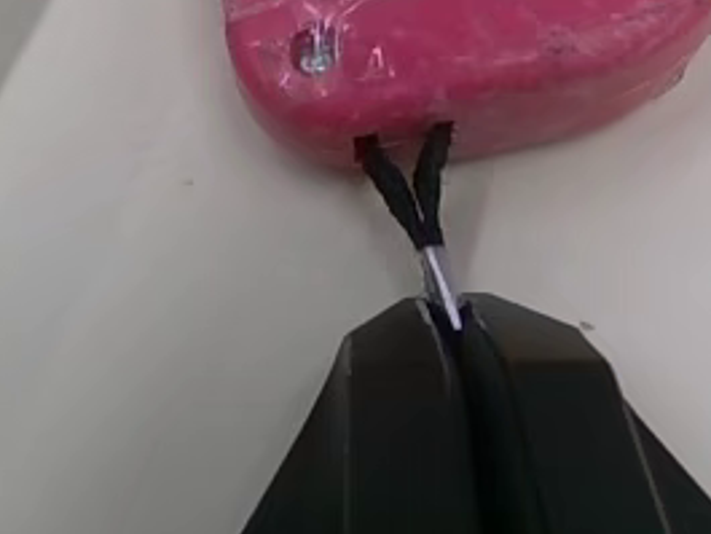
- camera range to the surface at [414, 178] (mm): 100
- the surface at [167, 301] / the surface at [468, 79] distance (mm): 36
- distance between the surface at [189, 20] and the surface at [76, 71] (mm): 13
